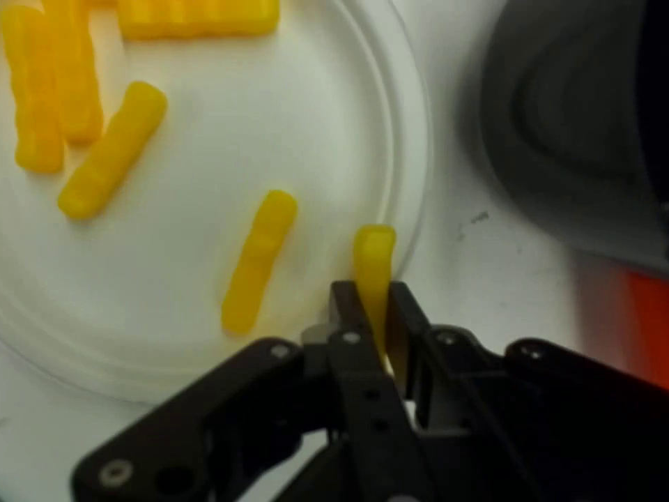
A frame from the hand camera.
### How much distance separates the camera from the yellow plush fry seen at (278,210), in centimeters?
Approximately 17.8 centimeters

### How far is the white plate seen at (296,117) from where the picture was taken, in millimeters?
Approximately 175 millimeters

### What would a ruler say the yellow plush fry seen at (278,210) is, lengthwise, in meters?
Approximately 0.055 meters

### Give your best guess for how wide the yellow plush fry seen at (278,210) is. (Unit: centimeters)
Approximately 1.2 centimeters

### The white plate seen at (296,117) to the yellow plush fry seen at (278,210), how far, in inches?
Approximately 1.3 inches

